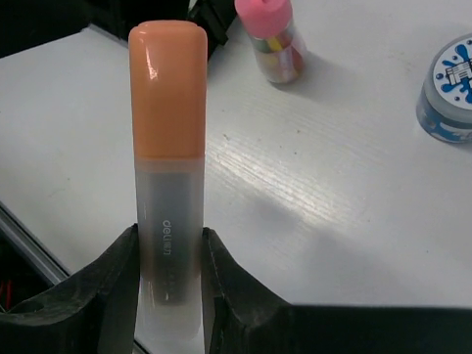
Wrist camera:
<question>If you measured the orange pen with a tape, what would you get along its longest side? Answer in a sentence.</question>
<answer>The actual length of the orange pen is close to 11.0 cm.</answer>
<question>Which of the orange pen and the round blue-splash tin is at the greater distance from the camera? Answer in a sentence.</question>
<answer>Of the orange pen and the round blue-splash tin, the one sitting further away is the round blue-splash tin.</answer>
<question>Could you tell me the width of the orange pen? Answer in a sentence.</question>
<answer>The estimated width of the orange pen is 2.2 cm.</answer>
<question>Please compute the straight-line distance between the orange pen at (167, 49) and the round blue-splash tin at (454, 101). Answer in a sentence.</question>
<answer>As the crow flies, the orange pen at (167, 49) to the round blue-splash tin at (454, 101) is 26.0 cm.</answer>
